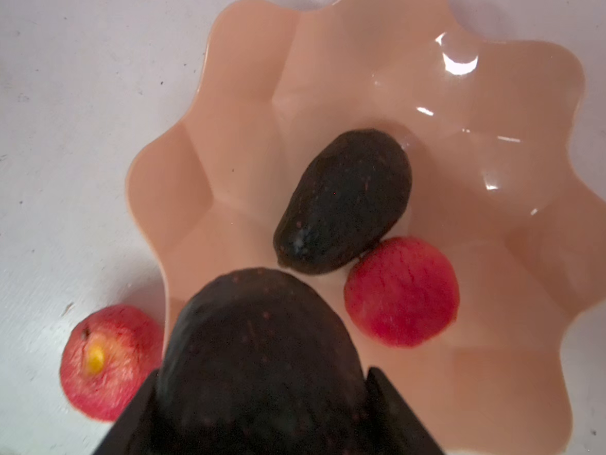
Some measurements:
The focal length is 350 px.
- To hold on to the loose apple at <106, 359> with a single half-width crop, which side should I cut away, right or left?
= right
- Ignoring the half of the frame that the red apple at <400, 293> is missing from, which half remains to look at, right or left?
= right
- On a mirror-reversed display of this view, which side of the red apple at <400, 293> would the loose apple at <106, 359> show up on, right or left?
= right
